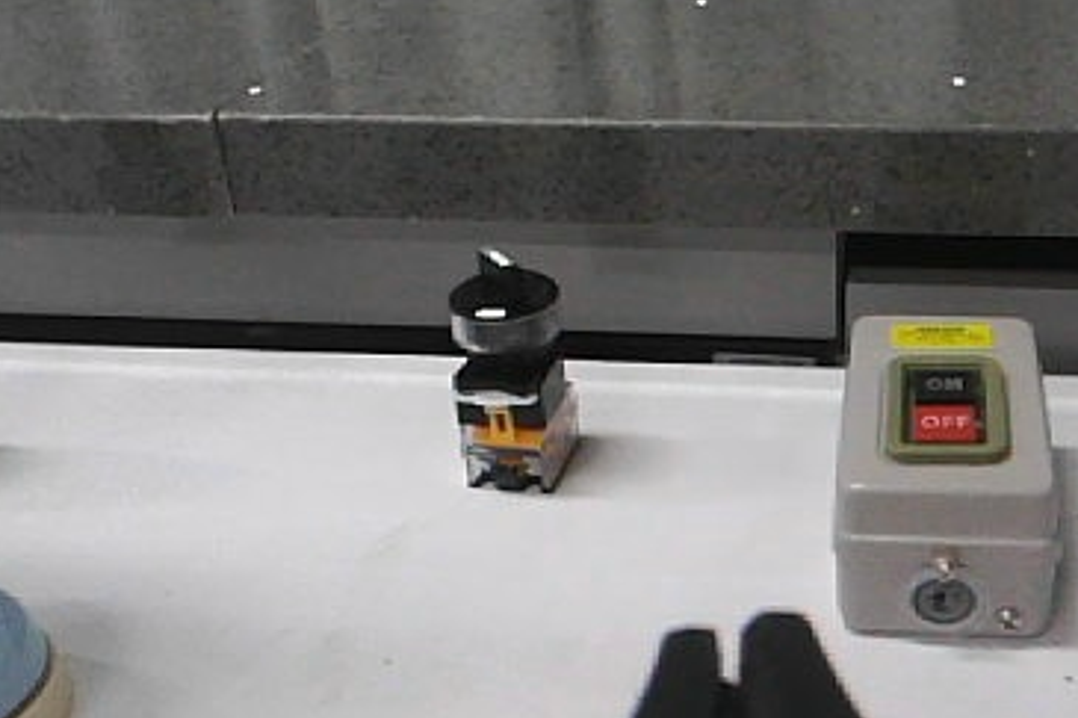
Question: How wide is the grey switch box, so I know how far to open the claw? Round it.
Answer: 6 cm.

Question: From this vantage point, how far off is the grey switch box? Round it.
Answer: 38 cm.

